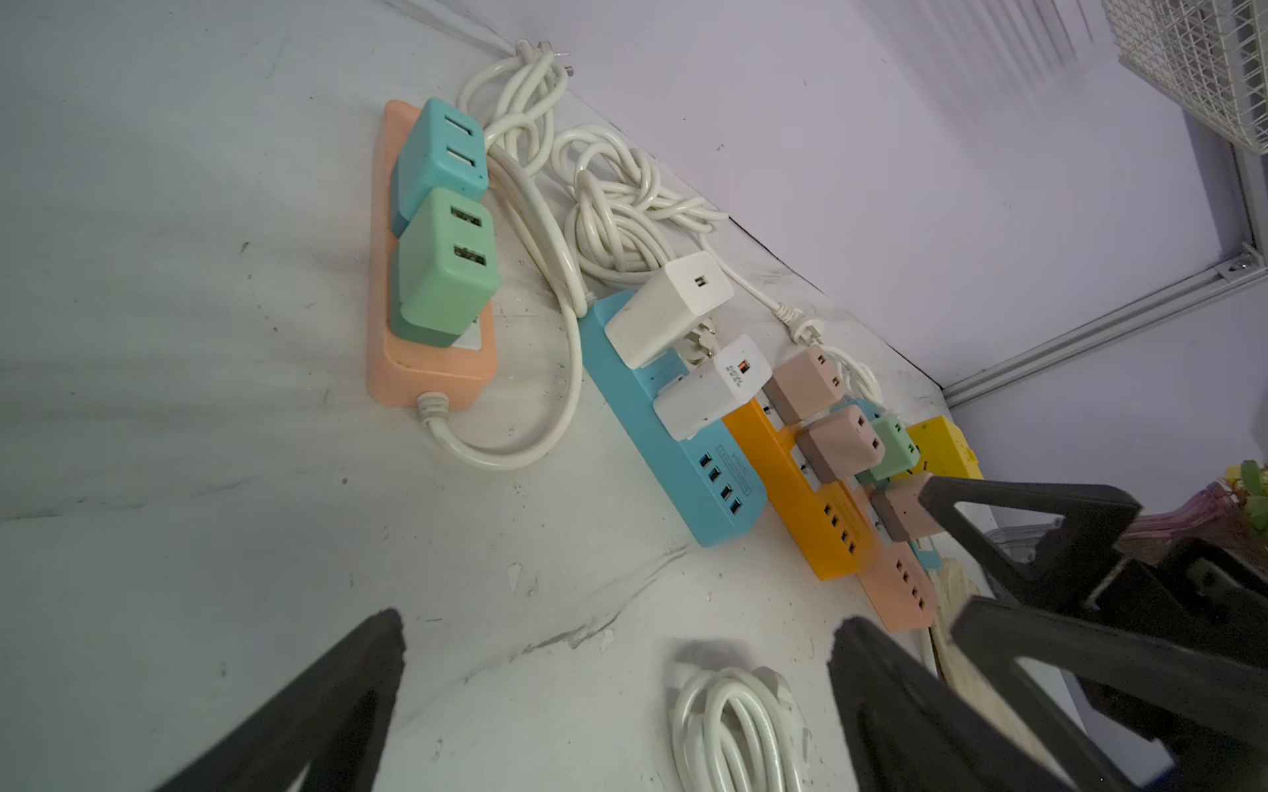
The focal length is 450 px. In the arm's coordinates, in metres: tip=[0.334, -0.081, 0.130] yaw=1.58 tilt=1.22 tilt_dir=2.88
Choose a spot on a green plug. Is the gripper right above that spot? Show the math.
Green plug: at (446, 265)
Where the gripper would land: (446, 692)
Error right in the image ≈ -0.055 m
Error up in the image ≈ 0.111 m
Image right, in the arm's axes = (cos(yaw), sin(yaw)) = (cos(1.58), sin(1.58)) = (-0.009, 1.000)
Image up, in the arm's axes = (-sin(yaw), cos(yaw)) = (-1.000, -0.009)
Move = error right * image right + error up * image up = -0.055 * (-0.009, 1.000) + 0.111 * (-1.000, -0.009) = (-0.111, -0.056) m
Goal = tip + move = (0.334, -0.081) + (-0.111, -0.056) = (0.223, -0.137) m
Distance to move = sqrt((-0.111)^2 + (-0.056)^2) = 0.124 m
Lined up (within 0.02 m)? 0.124 >= 0.02, so no
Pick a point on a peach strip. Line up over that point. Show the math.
Peach strip: at (426, 371)
Where the gripper would land: (446, 692)
Error right in the image ≈ -0.045 m
Error up in the image ≈ 0.101 m
Image right, in the arm's axes = (cos(yaw), sin(yaw)) = (cos(1.58), sin(1.58)) = (-0.009, 1.000)
Image up, in the arm's axes = (-sin(yaw), cos(yaw)) = (-1.000, -0.009)
Move = error right * image right + error up * image up = -0.045 * (-0.009, 1.000) + 0.101 * (-1.000, -0.009) = (-0.101, -0.046) m
Goal = tip + move = (0.334, -0.081) + (-0.101, -0.046) = (0.233, -0.127) m
Distance to move = sqrt((-0.101)^2 + (-0.046)^2) = 0.111 m
Lined up before moving (within 0.02 m)? 0.111 >= 0.02, so no
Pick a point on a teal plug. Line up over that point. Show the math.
Teal plug: at (440, 153)
Where the gripper would land: (446, 692)
Error right in the image ≈ -0.071 m
Error up in the image ≈ 0.161 m
Image right, in the arm's axes = (cos(yaw), sin(yaw)) = (cos(1.58), sin(1.58)) = (-0.009, 1.000)
Image up, in the arm's axes = (-sin(yaw), cos(yaw)) = (-1.000, -0.009)
Move = error right * image right + error up * image up = -0.071 * (-0.009, 1.000) + 0.161 * (-1.000, -0.009) = (-0.160, -0.072) m
Goal = tip + move = (0.334, -0.081) + (-0.160, -0.072) = (0.174, -0.153) m
Distance to move = sqrt((-0.160)^2 + (-0.072)^2) = 0.175 m
Lined up before moving (within 0.02 m)? 0.175 >= 0.02, so no
